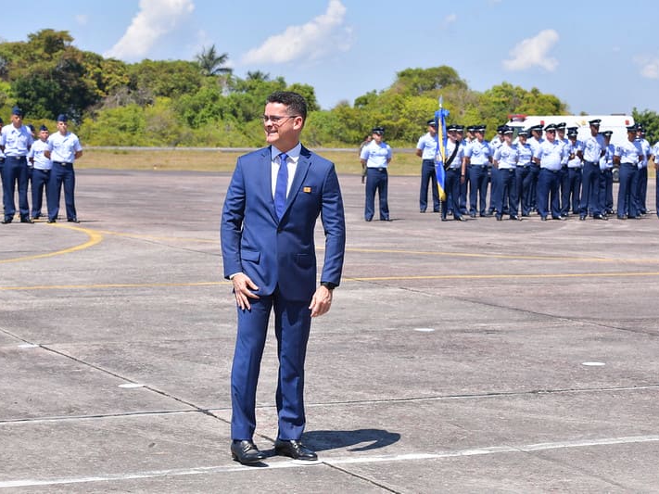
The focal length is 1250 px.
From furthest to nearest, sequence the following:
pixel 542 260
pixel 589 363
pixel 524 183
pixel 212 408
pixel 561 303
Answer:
pixel 524 183, pixel 542 260, pixel 561 303, pixel 589 363, pixel 212 408

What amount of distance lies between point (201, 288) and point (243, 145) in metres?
63.7

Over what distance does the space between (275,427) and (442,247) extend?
12489 mm

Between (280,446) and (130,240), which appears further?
(130,240)

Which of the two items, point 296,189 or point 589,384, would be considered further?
point 589,384

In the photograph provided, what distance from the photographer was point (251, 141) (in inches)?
3093

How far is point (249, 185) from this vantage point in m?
6.87

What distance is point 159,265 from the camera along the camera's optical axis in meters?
16.6

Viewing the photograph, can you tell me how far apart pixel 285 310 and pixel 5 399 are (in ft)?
8.02

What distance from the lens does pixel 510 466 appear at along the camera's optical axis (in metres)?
6.74

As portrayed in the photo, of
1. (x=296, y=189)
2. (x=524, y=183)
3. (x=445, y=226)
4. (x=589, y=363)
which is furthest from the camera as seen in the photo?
(x=524, y=183)

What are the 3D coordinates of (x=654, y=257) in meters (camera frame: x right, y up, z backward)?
(4.93, -0.15, -19.00)

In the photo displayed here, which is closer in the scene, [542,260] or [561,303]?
[561,303]

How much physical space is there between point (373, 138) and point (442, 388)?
1830 centimetres

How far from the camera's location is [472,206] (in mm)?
29326

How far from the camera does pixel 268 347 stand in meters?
10.7

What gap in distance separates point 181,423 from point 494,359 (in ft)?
10.7

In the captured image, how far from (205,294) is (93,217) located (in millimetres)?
12325

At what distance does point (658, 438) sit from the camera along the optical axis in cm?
744

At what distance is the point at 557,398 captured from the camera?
28.3 feet

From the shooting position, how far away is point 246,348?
22.4 ft

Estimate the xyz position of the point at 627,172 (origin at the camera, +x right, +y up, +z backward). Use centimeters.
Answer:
(686, 171, -2890)

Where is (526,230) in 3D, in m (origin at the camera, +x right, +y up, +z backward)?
(3.88, 0.33, -24.62)
